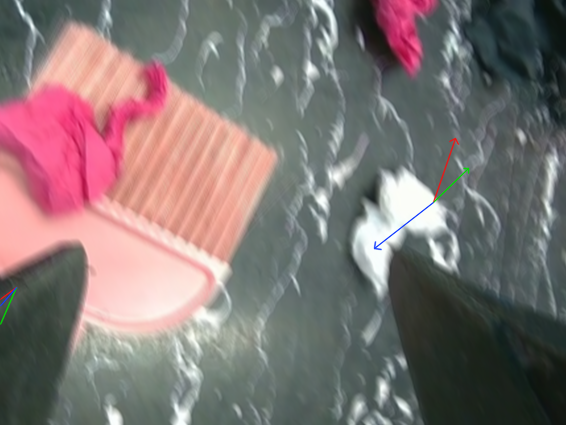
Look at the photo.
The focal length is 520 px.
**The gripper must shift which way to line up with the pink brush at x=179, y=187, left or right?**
left

